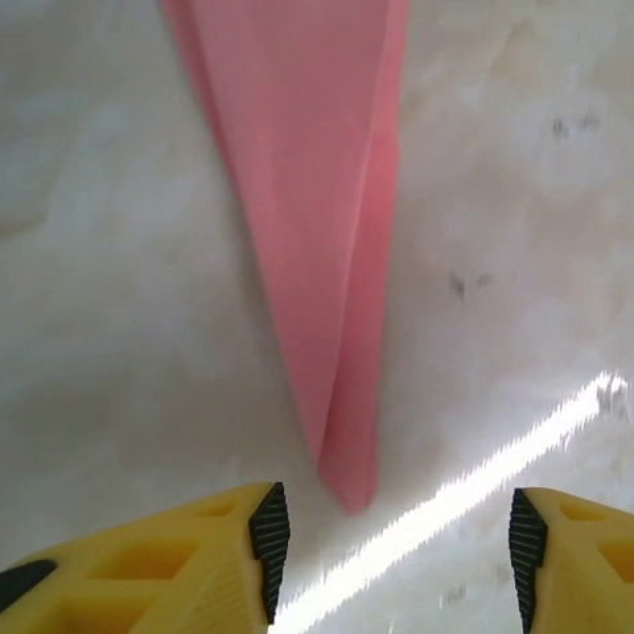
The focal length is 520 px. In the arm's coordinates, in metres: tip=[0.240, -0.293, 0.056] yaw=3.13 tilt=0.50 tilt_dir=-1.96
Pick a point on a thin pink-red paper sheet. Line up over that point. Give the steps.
Thin pink-red paper sheet: pixel (293, 78)
Going straight down, the gripper lands at: (366, 452)
Error right in the picture ~ -0.019 m
Error up in the picture ~ 0.097 m
Picture right, in the arm's axes = (cos(yaw), sin(yaw)) = (cos(3.13), sin(3.13)) = (-1.000, 0.012)
Picture up, in the arm's axes = (-sin(yaw), cos(yaw)) = (-0.012, -1.000)
Move = error right * picture right + error up * picture up = -0.019 * (-1.000, 0.012) + 0.097 * (-0.012, -1.000) = (0.018, -0.097) m
New position = tip + move = (0.240, -0.293) + (0.018, -0.097) = (0.258, -0.390) m
Length of the move = sqrt(0.018**2 + (-0.097)**2) = 0.099 m
Lined up before moving (within 0.02 m)? 0.099 >= 0.02, so no
